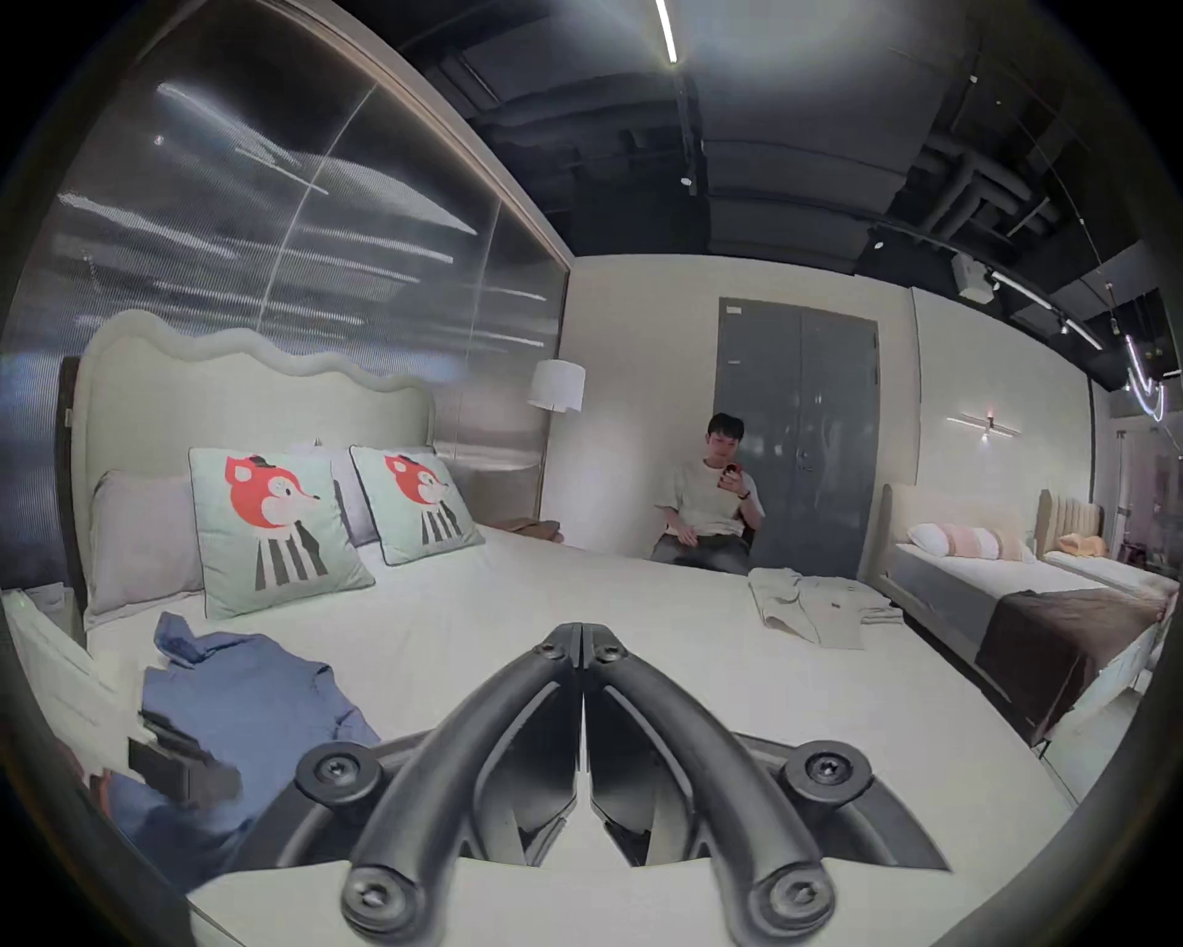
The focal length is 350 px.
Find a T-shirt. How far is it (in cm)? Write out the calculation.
Position in the image: (708, 508)
Edges: (668, 472), (744, 526)
Apparent size = √((744 - 668)² + (526 - 472)²) = 93 px
Real size ≈ 49.4 cm
Distance from the camera = focal length × real size / apparent size = 350 × 49.4 / 93 = 185.9 cm
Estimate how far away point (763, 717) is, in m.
0.415
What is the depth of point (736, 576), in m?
1.127
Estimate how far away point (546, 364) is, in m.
2.185
